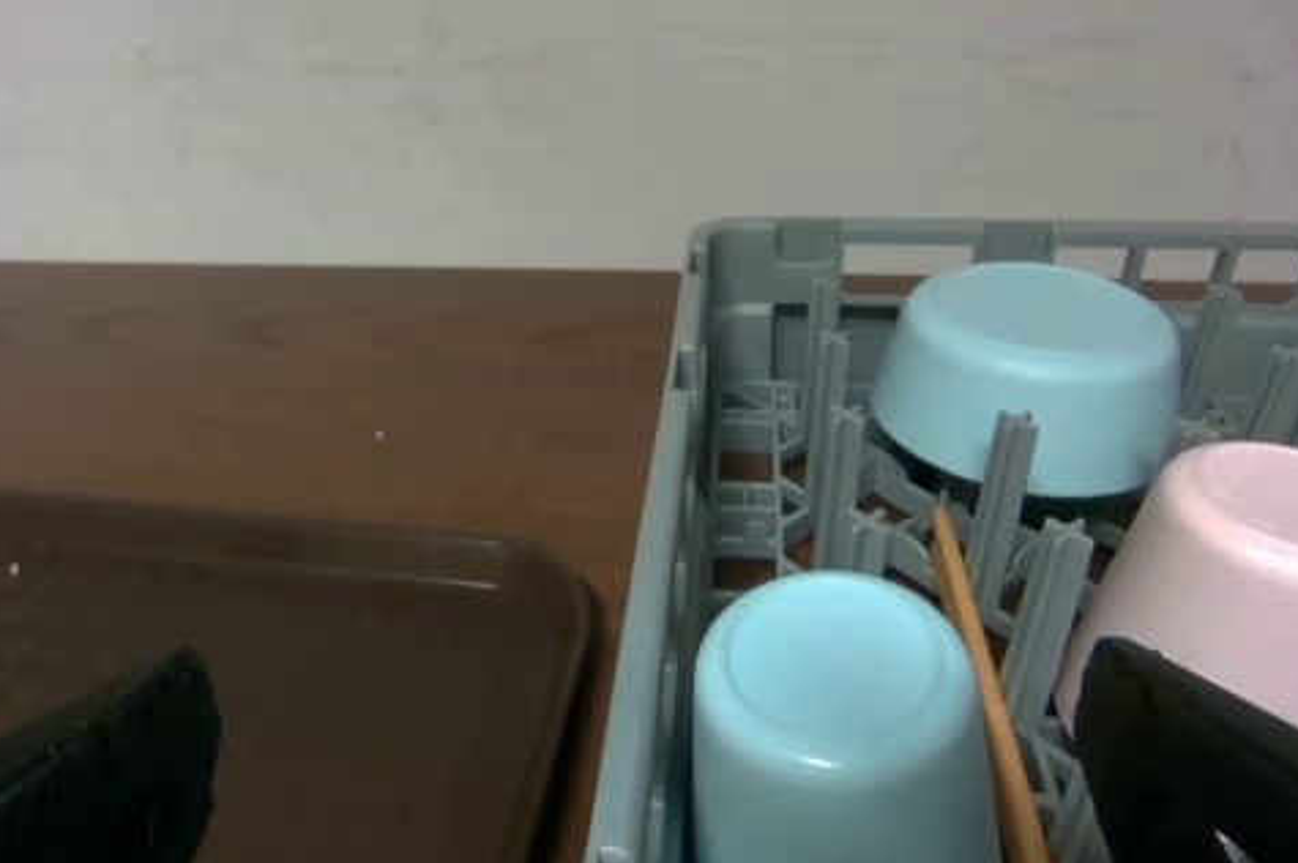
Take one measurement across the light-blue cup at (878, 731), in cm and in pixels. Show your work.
Actual span ≈ 5.5 cm
Endpoints: (695, 731), (982, 731)
Apparent span = 982 - 695 = 287 px
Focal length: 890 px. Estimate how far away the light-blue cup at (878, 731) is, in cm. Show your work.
Depth = focal length * actual span / apparent span = 890 * 5.5 / 287 = 17.1 cm
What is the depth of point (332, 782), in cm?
27.3
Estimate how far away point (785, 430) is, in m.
0.42
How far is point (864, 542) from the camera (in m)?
0.31
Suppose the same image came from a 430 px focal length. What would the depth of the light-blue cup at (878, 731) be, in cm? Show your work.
Depth = focal length * actual span / apparent span = 430 * 5.5 / 287 = 8.2 cm
